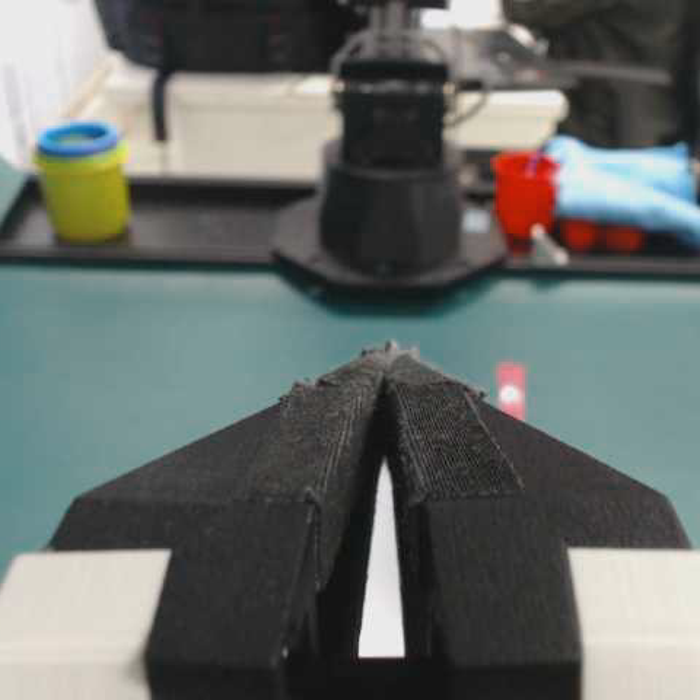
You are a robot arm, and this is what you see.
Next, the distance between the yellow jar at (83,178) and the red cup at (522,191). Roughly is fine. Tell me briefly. They're about 39 centimeters apart.
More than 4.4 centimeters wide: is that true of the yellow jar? yes
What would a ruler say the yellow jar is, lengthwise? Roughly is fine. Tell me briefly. About 11 centimeters.
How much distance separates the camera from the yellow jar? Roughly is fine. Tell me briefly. It's about 82 centimeters away.
